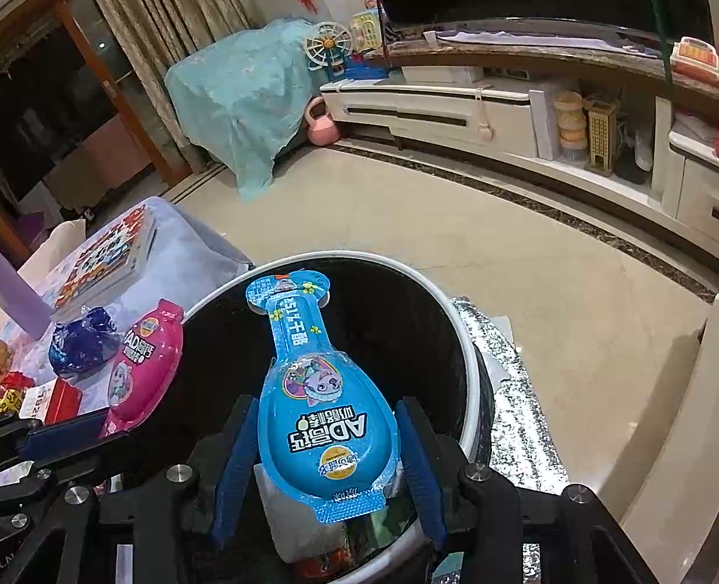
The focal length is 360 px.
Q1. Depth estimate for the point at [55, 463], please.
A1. Approx. 9.1 centimeters.

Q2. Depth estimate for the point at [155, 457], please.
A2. Approx. 17.7 centimeters.

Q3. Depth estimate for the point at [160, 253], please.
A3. Approx. 39.5 centimeters.

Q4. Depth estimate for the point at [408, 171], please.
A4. Approx. 133.9 centimeters.

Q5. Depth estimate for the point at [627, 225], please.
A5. Approx. 78.3 centimeters.

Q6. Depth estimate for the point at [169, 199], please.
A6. Approx. 221.8 centimeters.

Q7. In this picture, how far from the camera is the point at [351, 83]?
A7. Approx. 144.5 centimeters.

